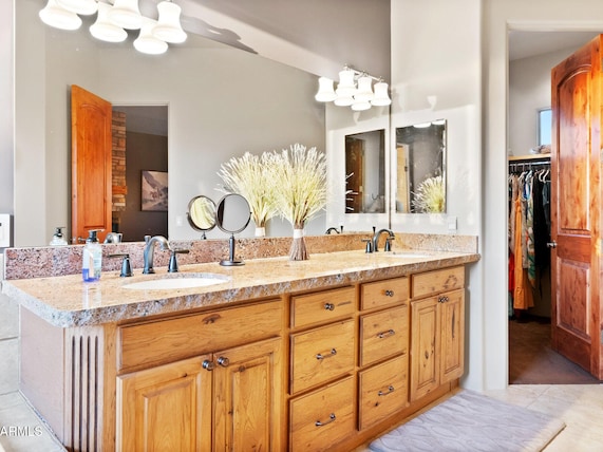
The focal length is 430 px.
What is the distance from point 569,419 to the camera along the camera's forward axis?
240 cm

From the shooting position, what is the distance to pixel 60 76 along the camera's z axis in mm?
1757

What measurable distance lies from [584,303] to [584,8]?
2028 mm

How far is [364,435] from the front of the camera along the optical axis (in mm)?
2111

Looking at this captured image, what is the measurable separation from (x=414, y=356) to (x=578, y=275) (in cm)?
171

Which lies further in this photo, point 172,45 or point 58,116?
point 172,45

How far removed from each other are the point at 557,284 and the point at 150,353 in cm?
338

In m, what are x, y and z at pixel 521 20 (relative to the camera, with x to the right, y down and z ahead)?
(1.45, -1.36, 2.85)

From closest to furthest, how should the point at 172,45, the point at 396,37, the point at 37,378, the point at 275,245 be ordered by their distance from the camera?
the point at 37,378 → the point at 172,45 → the point at 275,245 → the point at 396,37

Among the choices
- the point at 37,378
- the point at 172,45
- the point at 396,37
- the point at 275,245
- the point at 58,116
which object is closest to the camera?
the point at 37,378

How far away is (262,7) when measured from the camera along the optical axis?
254cm

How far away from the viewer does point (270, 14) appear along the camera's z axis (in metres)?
2.59

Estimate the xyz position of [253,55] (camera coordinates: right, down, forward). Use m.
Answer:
(-0.27, -0.98, 2.47)

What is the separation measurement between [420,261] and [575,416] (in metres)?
1.26

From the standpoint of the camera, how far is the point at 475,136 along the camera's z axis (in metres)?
2.78

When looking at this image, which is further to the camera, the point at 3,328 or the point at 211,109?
the point at 211,109

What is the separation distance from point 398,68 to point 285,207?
5.05 feet

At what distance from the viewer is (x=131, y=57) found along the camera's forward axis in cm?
196

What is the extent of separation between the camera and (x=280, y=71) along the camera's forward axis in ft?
8.57

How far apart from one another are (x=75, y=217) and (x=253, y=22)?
1.49 metres

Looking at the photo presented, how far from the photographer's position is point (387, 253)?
290 centimetres

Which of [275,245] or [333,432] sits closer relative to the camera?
[333,432]

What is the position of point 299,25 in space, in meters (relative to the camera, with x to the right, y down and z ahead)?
(-0.01, -1.28, 2.77)
